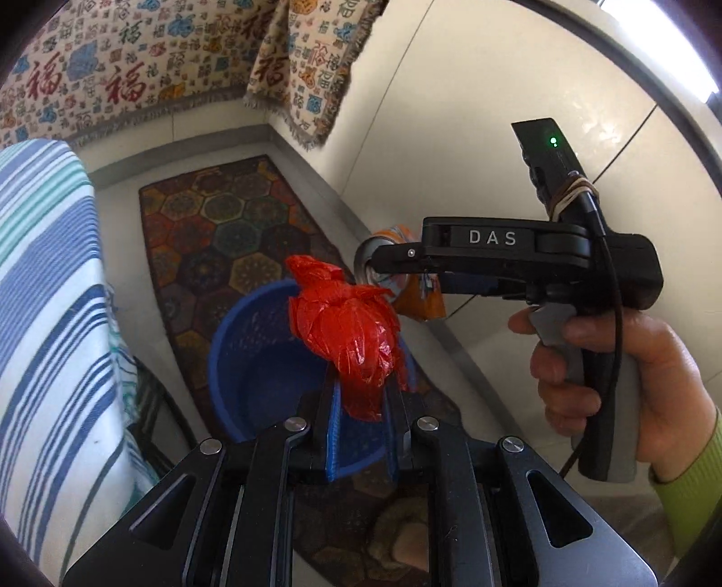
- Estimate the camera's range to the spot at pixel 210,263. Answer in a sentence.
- The spot at pixel 210,263 sits about 594 millimeters away.
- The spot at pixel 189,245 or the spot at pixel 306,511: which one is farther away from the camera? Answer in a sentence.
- The more distant is the spot at pixel 189,245.
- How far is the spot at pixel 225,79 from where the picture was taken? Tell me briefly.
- Estimated at 495 millimeters.
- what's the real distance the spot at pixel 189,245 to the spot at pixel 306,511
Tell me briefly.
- Roughly 649 millimeters.
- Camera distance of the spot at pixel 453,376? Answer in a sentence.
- The camera is 633 millimeters from the spot at pixel 453,376.
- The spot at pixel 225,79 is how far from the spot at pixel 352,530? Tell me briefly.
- About 1081 millimeters.
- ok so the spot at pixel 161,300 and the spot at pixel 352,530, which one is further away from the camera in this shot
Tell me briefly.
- Looks like the spot at pixel 161,300.
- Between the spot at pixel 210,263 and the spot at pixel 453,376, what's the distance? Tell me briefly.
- Roughly 648 millimeters.
